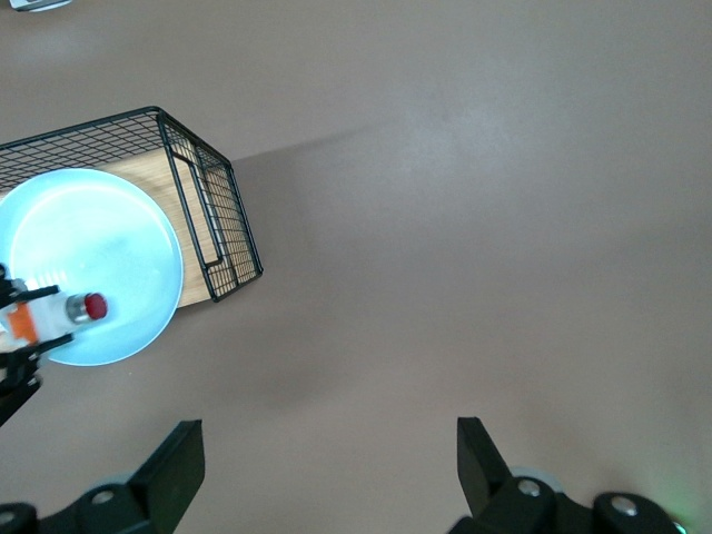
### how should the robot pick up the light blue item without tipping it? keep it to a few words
grip the rim, keep it level

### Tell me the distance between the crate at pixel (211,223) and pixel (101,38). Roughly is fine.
14 inches

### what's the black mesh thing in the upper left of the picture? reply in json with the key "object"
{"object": "wire basket"}

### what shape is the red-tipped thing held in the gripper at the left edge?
it's roughly a cylinder, like a small bottle or tube.

